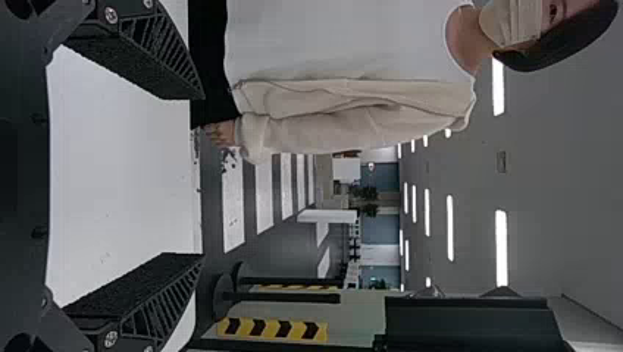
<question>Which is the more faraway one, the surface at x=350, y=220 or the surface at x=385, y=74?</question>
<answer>Comparing the surface at x=350, y=220 with the surface at x=385, y=74, the object at greater depth is the surface at x=350, y=220.</answer>
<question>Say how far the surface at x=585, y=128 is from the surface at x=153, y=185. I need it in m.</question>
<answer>Measured point to point, the surface at x=585, y=128 and the surface at x=153, y=185 are 2.92 m apart.</answer>
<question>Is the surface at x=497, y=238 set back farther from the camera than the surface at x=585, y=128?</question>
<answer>Yes.</answer>
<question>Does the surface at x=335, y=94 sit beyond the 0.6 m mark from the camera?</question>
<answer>Yes.</answer>
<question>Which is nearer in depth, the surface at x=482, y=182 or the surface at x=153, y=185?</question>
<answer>Between the surface at x=482, y=182 and the surface at x=153, y=185, the lens is nearest to the surface at x=153, y=185.</answer>
